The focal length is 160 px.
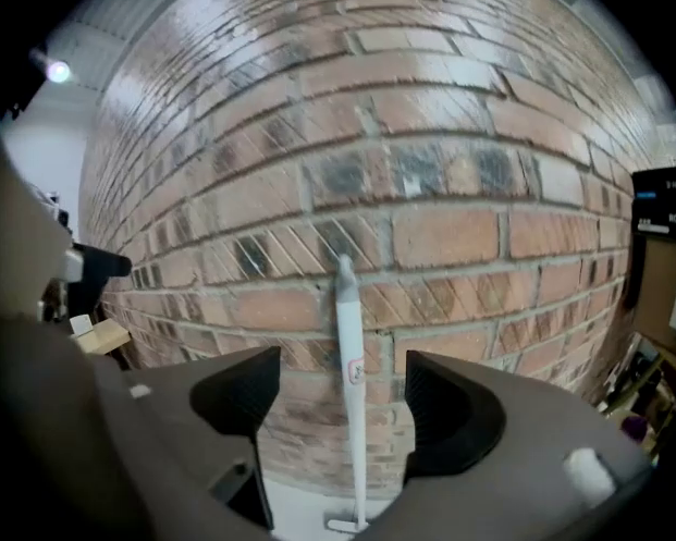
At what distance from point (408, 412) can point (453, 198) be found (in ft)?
0.873

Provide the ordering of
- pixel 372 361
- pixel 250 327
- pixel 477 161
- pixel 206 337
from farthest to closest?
pixel 206 337
pixel 250 327
pixel 372 361
pixel 477 161

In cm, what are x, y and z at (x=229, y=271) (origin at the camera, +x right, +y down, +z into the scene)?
(-13.1, 0.1, 17.8)

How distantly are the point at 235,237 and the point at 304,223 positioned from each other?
8.5cm

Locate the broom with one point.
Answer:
(353, 407)

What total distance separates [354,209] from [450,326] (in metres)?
0.149

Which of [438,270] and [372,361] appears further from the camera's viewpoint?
[372,361]

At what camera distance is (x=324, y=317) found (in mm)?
166

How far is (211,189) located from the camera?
16.0cm

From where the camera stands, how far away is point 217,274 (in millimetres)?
183

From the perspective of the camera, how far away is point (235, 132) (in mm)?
139

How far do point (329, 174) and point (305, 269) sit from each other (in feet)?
0.299

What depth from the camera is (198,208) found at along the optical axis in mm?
169

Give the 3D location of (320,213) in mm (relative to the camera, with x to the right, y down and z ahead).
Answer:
(-16, -51, 145)

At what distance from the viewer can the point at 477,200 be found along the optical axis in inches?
4.54

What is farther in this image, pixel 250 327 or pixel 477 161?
pixel 250 327

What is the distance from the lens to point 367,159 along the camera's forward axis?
0.126 meters

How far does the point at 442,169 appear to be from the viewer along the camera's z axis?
0.116m
